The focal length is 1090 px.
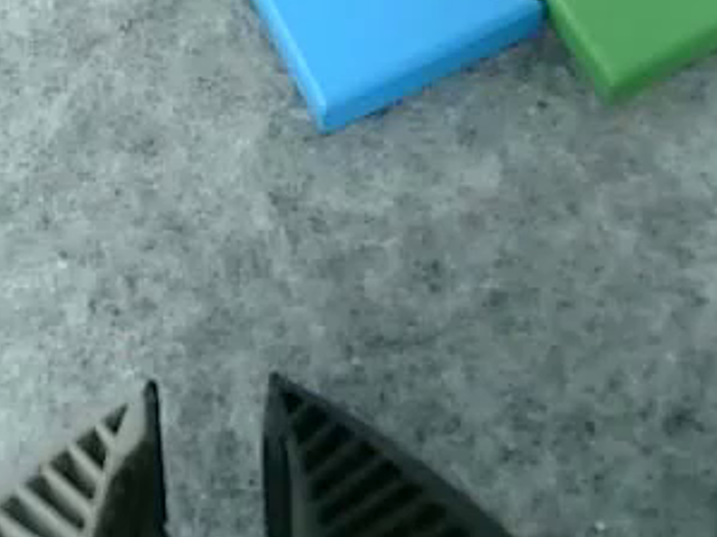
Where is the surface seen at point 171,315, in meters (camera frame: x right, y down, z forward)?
(-0.026, 0.007, 0.150)

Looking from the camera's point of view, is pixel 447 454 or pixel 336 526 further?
pixel 447 454

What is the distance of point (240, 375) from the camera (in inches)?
5.81

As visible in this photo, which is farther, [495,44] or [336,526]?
[495,44]

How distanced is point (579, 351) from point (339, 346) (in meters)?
0.031

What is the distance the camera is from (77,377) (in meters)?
0.149

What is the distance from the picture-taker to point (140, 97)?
0.157 m

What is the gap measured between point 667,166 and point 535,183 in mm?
17

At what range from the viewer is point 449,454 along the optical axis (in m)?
0.144

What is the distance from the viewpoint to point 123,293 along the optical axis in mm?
151

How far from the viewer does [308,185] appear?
5.99 inches

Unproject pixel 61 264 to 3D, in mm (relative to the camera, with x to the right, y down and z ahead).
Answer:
(-42, 0, 152)

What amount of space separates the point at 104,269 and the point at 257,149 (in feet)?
0.091

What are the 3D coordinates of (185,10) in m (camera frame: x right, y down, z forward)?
(-0.026, -0.038, 0.159)

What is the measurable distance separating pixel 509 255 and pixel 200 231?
42 mm

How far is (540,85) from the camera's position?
152 millimetres

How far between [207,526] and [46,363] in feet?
0.105

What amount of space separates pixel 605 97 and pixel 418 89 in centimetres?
2.5

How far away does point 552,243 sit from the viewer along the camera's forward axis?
0.486 feet

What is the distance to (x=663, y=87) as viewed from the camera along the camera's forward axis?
0.496 feet
